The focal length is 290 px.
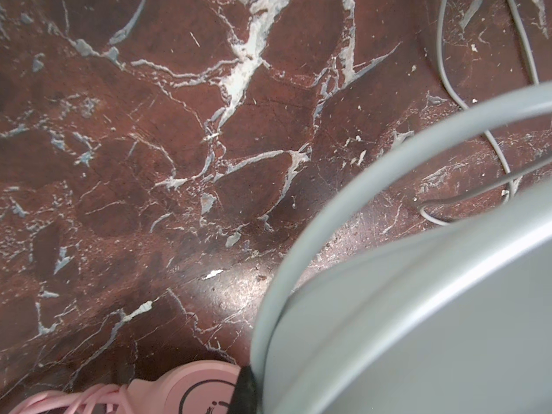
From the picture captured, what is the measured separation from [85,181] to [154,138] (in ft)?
0.152

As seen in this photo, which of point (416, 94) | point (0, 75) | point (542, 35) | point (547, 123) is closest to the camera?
point (0, 75)

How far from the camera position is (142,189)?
18.3cm

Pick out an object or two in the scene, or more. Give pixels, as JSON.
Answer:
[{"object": "broad white headband", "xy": [480, 312]}]

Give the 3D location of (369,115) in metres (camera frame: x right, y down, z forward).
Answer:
(0.072, -0.067, 0.234)

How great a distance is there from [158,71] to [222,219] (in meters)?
0.096

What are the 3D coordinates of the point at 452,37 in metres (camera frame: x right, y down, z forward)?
(0.143, -0.129, 0.250)

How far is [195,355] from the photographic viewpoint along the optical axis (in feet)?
0.715

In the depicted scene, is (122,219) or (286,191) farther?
(286,191)

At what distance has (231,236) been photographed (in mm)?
211

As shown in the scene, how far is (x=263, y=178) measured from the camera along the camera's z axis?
0.211m

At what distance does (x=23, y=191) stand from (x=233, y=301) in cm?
14.7

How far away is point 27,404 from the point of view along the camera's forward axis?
16.1 centimetres

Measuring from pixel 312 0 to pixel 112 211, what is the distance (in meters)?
0.184

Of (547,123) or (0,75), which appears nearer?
(0,75)

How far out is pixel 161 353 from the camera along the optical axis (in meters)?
0.208

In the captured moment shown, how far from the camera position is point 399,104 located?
9.57 inches

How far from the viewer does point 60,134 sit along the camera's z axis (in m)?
0.161
